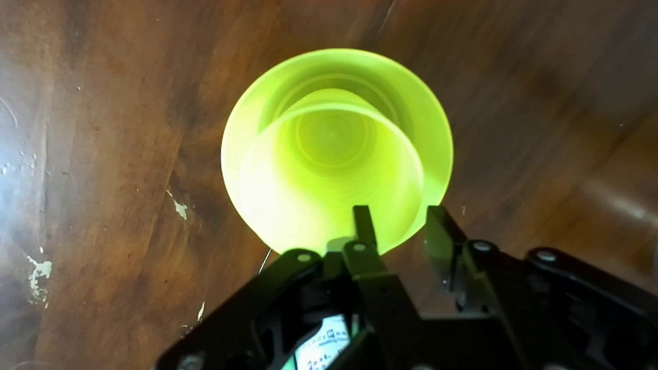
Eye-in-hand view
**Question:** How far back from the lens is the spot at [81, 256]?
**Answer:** 10.9 inches.

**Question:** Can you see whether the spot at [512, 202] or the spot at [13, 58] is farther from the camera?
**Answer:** The spot at [512, 202].

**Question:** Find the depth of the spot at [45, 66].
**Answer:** 8.5 inches.

